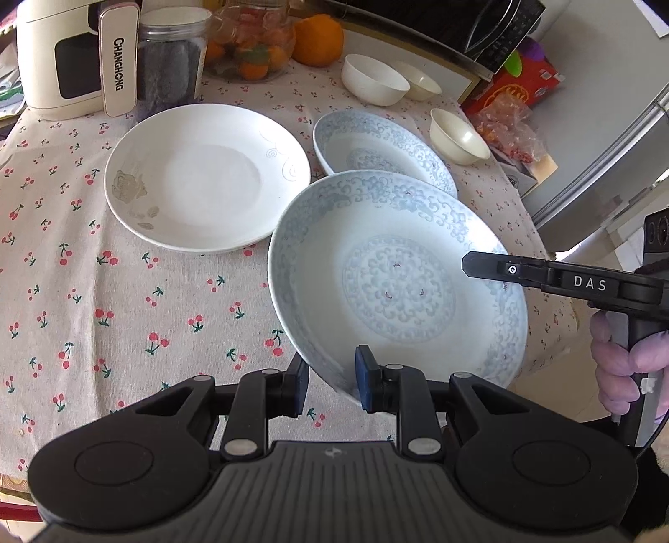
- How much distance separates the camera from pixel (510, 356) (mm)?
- Roughly 169 millimetres.
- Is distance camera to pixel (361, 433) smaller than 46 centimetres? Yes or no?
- yes
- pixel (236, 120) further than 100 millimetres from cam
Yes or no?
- yes
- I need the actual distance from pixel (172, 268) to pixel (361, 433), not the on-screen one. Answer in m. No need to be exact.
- Best guess: 0.18 metres.
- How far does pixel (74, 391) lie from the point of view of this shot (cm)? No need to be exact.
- Approximately 14 centimetres.
